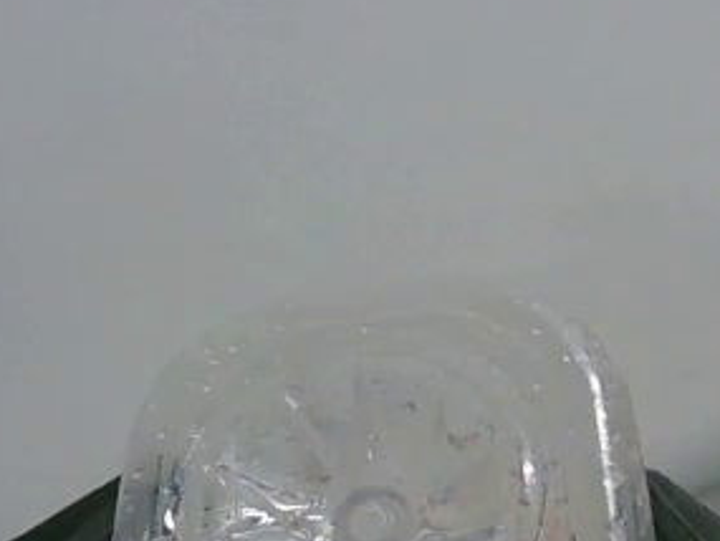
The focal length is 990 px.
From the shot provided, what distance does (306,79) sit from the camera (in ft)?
1.91

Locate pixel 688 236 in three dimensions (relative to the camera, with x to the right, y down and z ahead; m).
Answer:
(0.267, -0.028, 0.793)

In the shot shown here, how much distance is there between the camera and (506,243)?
71.0cm

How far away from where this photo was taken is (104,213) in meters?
0.57

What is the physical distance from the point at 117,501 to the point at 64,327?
48.4cm

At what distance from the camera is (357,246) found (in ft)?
2.14

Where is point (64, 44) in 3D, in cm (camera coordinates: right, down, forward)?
(-14.6, -11.1, 51.5)

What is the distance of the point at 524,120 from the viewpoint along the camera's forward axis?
66.6cm

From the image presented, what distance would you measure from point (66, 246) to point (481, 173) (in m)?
0.27

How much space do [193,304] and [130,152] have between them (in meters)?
0.11

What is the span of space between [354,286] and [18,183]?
0.23 metres

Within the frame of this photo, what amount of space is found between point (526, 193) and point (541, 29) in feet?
0.38

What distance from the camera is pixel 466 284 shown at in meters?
0.71

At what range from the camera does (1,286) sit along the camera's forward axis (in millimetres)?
560

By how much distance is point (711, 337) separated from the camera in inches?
34.26

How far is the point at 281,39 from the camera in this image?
0.56 m

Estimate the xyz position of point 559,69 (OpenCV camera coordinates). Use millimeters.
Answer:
(132, -131, 658)

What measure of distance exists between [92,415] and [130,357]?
1.80 inches
